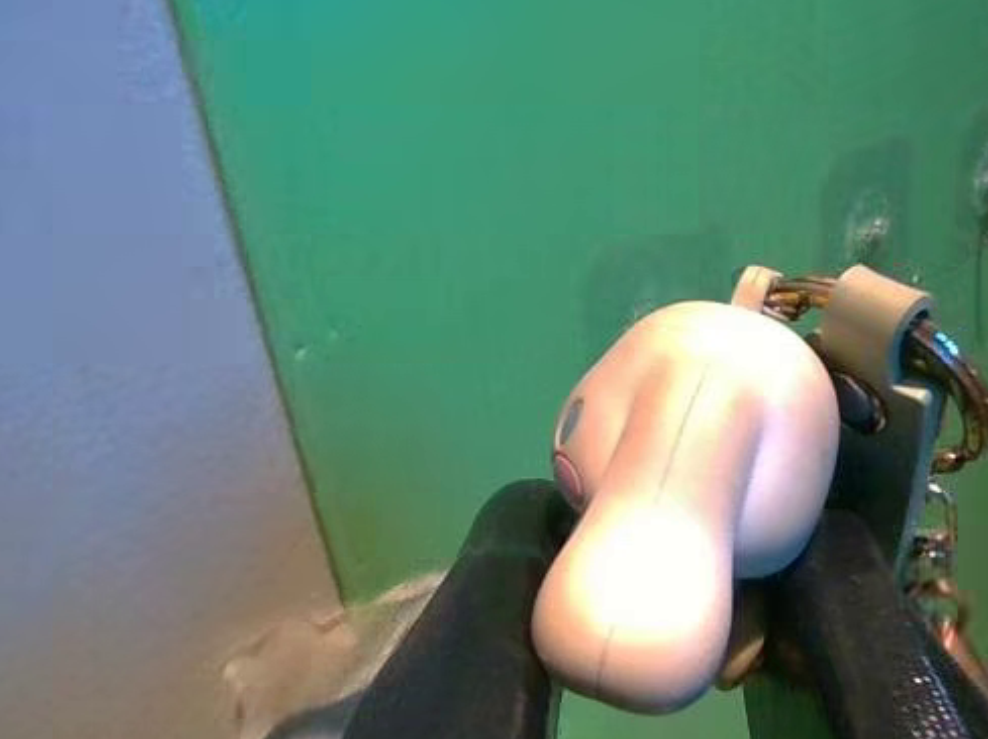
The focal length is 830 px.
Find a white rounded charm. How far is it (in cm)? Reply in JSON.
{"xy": [698, 435], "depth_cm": 6.9}
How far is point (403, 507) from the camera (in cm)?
21.3
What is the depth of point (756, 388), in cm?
7.1
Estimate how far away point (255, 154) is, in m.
0.162
